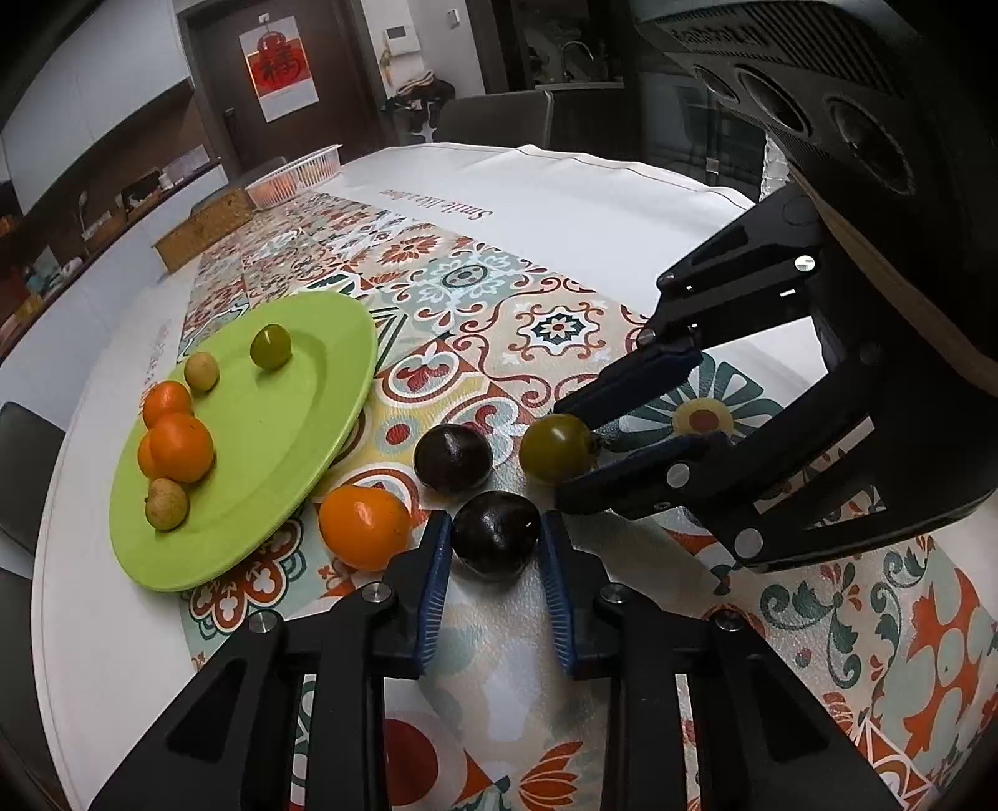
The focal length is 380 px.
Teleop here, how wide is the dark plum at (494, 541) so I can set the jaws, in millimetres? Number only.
27
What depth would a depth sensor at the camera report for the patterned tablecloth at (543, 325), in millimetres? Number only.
205
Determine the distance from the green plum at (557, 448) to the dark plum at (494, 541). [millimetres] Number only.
37
